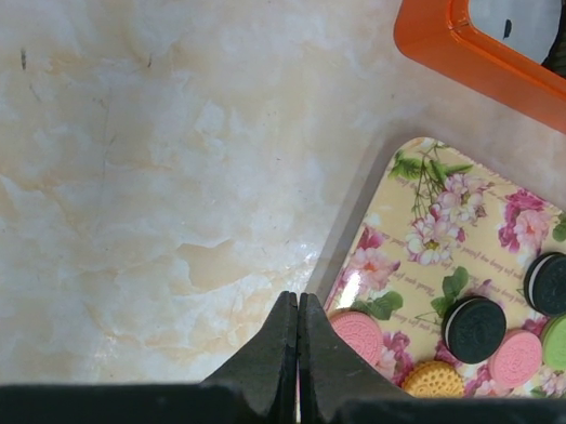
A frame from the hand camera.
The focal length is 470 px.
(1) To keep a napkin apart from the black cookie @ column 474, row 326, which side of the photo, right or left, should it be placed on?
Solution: left
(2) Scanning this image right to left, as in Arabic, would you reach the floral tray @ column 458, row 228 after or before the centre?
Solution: before
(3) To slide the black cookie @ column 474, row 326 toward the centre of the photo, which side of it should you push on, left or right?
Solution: right
